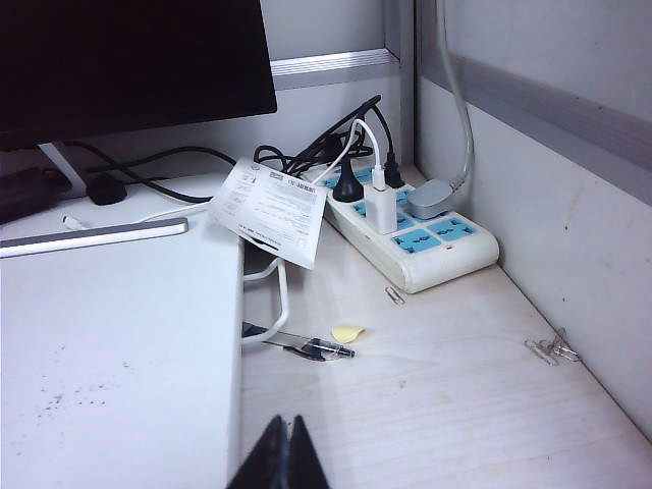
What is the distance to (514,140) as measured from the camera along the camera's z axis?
0.40 meters

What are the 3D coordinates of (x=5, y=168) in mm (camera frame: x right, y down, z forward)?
(-368, -84, 523)

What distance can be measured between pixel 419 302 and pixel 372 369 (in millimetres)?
91

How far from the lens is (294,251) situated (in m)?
0.42

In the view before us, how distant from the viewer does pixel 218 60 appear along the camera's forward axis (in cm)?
41.4

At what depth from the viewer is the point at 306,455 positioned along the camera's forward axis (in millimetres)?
83

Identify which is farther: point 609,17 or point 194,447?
point 609,17

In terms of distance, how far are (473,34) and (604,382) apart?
327mm

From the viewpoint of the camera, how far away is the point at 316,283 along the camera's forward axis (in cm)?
45.2

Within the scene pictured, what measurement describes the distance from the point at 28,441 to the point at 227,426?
0.336 ft

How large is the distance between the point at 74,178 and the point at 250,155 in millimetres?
229

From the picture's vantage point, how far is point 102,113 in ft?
1.40

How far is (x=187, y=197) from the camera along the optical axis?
1.635 ft

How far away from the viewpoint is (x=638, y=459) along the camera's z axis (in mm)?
269

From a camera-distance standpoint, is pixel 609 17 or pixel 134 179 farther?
pixel 134 179

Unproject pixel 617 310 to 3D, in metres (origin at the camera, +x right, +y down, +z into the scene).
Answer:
(0.182, 0.043, 0.297)

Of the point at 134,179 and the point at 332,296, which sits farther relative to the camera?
the point at 134,179

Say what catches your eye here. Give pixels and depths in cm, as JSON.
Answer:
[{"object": "printed paper tag", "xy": [270, 214], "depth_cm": 45.6}, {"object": "pen", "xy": [306, 347], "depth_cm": 37.1}, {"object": "yellow scrap", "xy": [347, 332], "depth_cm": 38.5}, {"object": "power strip", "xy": [408, 229], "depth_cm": 45.8}]
